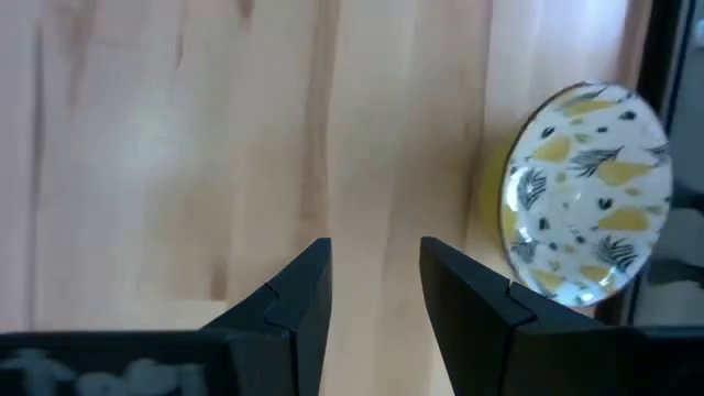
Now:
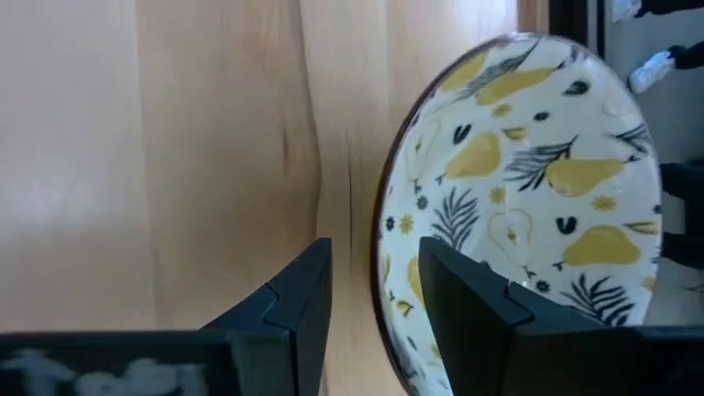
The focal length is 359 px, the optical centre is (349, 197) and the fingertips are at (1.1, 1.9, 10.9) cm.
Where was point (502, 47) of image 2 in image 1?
[588, 88]
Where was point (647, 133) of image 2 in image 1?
[669, 150]
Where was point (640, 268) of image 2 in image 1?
[648, 235]
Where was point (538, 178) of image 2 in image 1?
[591, 170]
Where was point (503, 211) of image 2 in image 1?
[562, 189]
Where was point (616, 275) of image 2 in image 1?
[631, 237]
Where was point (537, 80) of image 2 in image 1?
[603, 107]
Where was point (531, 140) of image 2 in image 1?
[592, 144]
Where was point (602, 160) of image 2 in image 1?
[636, 164]
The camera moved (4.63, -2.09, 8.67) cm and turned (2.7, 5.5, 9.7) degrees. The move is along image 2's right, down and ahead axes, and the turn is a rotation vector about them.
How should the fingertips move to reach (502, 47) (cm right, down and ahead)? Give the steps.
Match in image 1: (588, 88)
Lens distortion: small, but the point shifts too little to triangulate reliably
Estimated depth ≈ 9.4 cm
Right of the camera = (x - centre x) × depth / focal length = (502 - 349) × 9.4 / 359 = 4.0 cm
Down from the camera = (y - centre y) × depth / focal length = (47 - 197) × 9.4 / 359 = -3.9 cm
Offset = (right, down, depth) - fingertips = (4.0, -3.9, 9.4) - (1.1, 1.9, 10.9) = (2.9, -5.8, -1.5) cm
Would closing now pinch that exact spot? no
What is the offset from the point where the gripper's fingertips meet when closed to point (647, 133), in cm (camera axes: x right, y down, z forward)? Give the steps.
Match in image 1: (669, 150)
Lens distortion: small
Corrected for the turn = (669, 150) rotated by (-2.7, -5.5, -9.7) degrees = (600, 124)
Disparity in x = 600 - 647 = -47 px
Pixels from centre = 600 - 349 = 251 px
Depth = (focal length × move right - pixels from centre × move ahead) / disparity = (359 × 4.63 - 251 × 8.67) / (-47) = (1662.17 - 2176.17) / (-47) = -514 / (-47) = 10.9 cm
Right of the camera = (x - centre x) × depth / focal length = (647 - 349) × 10.9 / 359 = 9.0 cm
Down from the camera = (y - centre y) × depth / focal length = (133 - 197) × 10.9 / 359 = -1.9 cm
Offset = (right, down, depth) - fingertips = (9.0, -1.9, 10.9) - (1.1, 1.9, 10.9) = (7.9, -3.8, 0.0) cm
Would closing now pinch that exact spot? no
